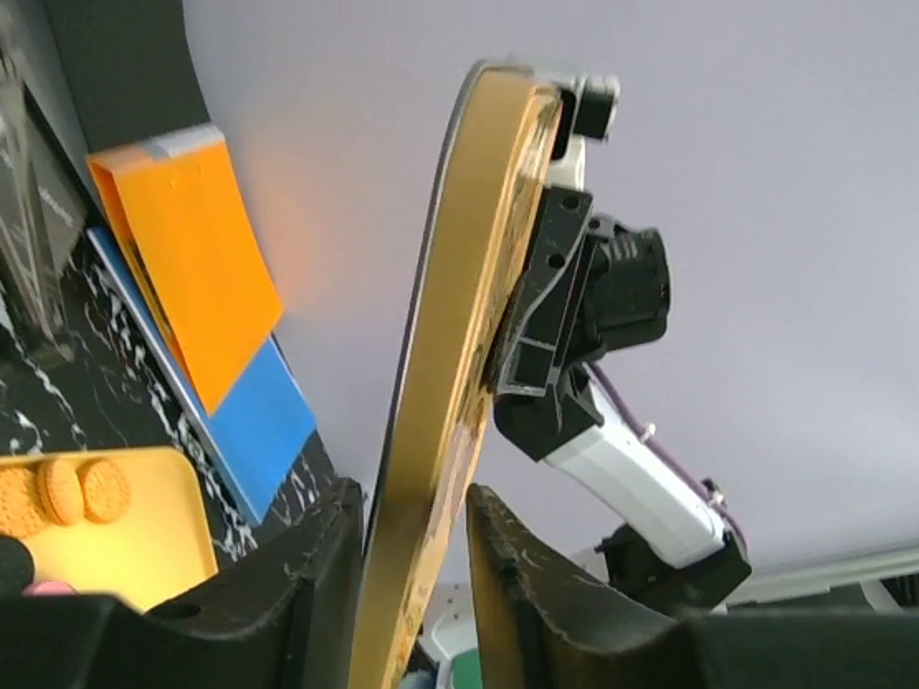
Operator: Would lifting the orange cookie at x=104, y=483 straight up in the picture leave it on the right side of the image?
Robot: No.
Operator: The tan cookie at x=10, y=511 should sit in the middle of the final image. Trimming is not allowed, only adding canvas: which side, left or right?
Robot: Left.
